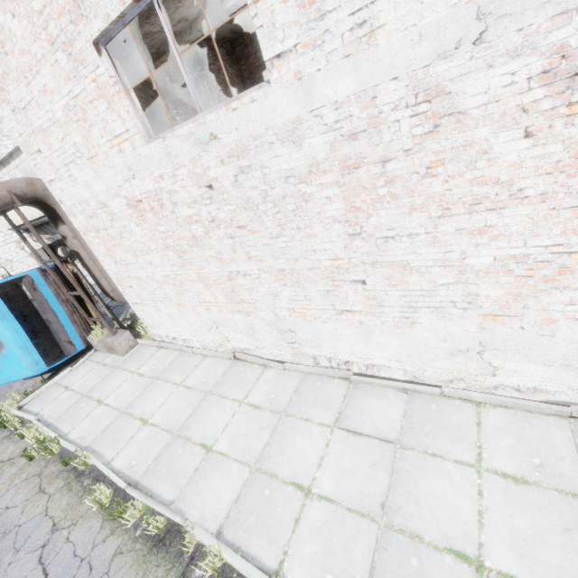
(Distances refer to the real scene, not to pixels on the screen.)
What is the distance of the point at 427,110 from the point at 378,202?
1.03 metres

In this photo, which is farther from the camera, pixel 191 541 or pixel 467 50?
pixel 191 541

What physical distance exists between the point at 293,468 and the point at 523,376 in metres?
3.54

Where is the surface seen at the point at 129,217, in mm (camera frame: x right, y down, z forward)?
(-3355, -1511, 6082)

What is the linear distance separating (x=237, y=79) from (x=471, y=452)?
565 inches

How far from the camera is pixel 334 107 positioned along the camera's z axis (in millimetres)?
3199

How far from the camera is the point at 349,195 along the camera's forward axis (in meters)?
3.68

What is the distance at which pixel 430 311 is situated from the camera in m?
4.08

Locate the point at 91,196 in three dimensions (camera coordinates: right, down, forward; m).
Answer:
(-4.29, -2.01, 6.29)

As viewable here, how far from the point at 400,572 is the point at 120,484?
14.7 ft

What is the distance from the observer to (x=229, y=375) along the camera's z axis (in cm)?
666

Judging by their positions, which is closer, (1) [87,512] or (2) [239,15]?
(1) [87,512]

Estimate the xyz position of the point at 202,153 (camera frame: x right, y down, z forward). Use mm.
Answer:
(-1293, -2037, 4332)

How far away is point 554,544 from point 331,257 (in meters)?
3.92

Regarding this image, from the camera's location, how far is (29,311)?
928 cm

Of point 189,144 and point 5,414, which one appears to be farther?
point 5,414

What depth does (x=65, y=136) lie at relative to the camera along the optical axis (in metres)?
5.56

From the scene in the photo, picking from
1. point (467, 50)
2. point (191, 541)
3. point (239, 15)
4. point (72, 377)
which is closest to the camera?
point (467, 50)

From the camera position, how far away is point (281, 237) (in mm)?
4559

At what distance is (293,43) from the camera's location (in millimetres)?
3035

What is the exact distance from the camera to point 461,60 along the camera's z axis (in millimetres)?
2545

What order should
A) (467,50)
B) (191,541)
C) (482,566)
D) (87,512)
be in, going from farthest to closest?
(87,512)
(191,541)
(482,566)
(467,50)

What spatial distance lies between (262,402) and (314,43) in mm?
5516
